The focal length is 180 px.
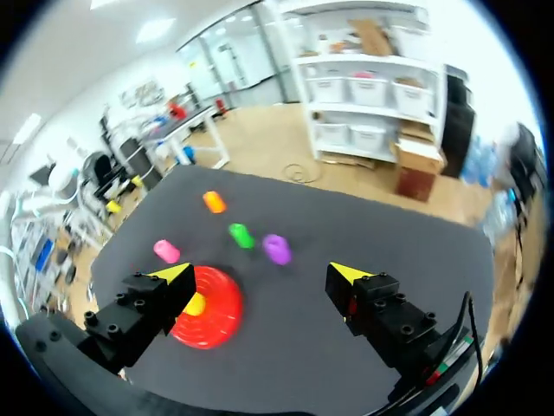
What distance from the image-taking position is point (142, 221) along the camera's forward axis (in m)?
0.573

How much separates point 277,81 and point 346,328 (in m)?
4.214

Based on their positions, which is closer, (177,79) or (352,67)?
(352,67)

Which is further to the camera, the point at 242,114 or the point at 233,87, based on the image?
the point at 233,87

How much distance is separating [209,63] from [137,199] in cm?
377.1

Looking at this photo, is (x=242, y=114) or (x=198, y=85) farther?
(x=198, y=85)

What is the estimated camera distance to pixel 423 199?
1073 mm

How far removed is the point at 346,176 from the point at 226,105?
13.367ft

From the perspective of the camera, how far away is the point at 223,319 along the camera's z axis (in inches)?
10.29

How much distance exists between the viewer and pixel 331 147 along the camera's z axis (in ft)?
5.255

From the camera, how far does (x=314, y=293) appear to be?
0.918ft

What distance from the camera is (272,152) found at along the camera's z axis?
2.126 m

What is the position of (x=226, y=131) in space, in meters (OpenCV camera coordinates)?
(-0.738, -1.300, 3.114)

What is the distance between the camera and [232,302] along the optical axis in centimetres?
28.2

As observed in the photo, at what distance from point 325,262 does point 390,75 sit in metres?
1.689

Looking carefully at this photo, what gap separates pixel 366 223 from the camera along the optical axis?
337 mm

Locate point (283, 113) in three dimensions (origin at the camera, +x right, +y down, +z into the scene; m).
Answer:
(0.293, -1.560, 2.955)

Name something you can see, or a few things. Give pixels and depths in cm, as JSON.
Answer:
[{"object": "purple cylinder", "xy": [275, 248], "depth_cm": 31.3}]
